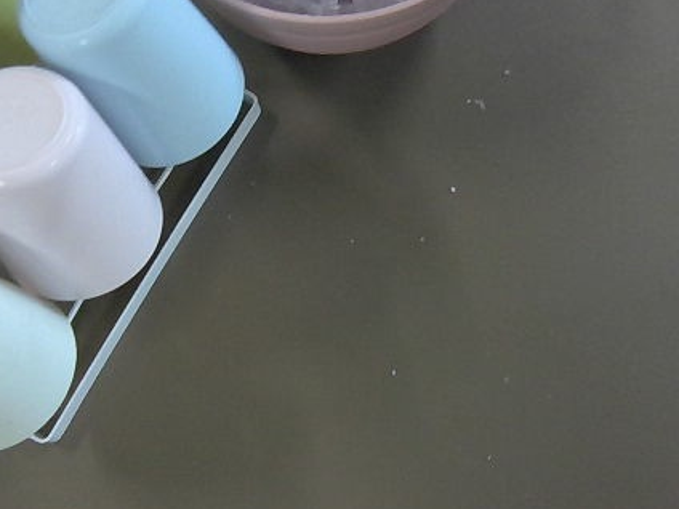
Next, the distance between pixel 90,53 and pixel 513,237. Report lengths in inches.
9.5 in.
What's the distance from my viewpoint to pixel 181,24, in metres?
0.300 m.
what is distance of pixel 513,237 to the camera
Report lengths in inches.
16.4 in.
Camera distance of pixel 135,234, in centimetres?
31.6 cm.
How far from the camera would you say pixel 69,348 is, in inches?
12.6 in.
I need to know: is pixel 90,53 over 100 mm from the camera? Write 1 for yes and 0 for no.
1
